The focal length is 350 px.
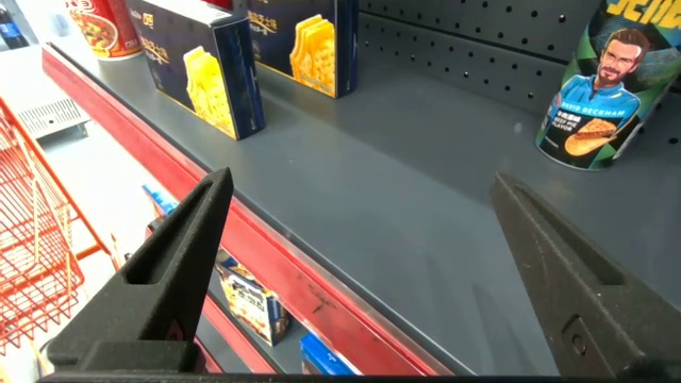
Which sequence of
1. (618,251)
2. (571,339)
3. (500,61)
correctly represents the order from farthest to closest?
(500,61) > (618,251) > (571,339)

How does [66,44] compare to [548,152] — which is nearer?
[548,152]

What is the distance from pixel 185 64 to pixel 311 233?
0.715ft

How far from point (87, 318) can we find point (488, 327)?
206 millimetres

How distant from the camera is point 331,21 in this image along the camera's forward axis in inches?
14.71

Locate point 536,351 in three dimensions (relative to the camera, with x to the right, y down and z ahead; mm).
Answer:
(114, 93, 198)

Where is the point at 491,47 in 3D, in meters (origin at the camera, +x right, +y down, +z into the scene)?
(0.186, -0.172, 0.423)

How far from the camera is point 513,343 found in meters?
0.202

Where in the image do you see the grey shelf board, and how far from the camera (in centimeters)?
(426, 266), 24.0 centimeters

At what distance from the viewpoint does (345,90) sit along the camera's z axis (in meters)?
0.417

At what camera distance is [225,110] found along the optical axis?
0.334 meters

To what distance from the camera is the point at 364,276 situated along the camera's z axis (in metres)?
0.234

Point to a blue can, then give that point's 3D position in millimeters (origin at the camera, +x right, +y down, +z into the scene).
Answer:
(591,96), at (206, -76, 283)

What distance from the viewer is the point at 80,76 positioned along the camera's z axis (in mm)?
463

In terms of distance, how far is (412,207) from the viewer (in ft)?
0.916

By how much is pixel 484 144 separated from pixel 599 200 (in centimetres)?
10.4

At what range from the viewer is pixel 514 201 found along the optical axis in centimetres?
11.0

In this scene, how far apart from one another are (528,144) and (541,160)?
2.3cm

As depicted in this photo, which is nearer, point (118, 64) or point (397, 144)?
point (397, 144)
